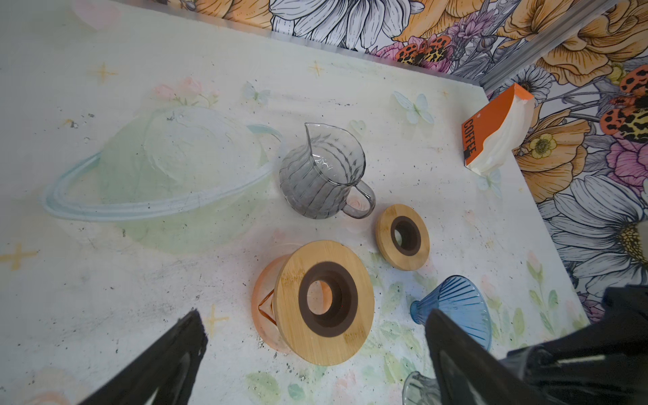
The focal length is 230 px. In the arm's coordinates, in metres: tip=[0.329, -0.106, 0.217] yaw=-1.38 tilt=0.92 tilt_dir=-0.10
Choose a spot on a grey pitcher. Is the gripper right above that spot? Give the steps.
Grey pitcher: pixel (309, 187)
Spot straight below the gripper: (251, 309)
Gap right in the picture ~ 0.052 m
Gap up in the picture ~ 0.133 m
Picture right, in the arm's axes = (cos(yaw), sin(yaw)) = (cos(-1.38), sin(-1.38)) = (0.190, -0.982)
Picture up, in the arm's axes = (-sin(yaw), cos(yaw)) = (0.982, 0.190)
Move = gap right * picture right + gap up * picture up = 0.052 * (0.190, -0.982) + 0.133 * (0.982, 0.190) = (0.140, -0.026) m
New position = tip + move = (0.329, -0.106) + (0.140, -0.026) = (0.469, -0.132) m
Length of the move = sqrt(0.140**2 + (-0.026)**2) = 0.142 m
Lined up (within 0.02 m)? 0.142 >= 0.02, so no
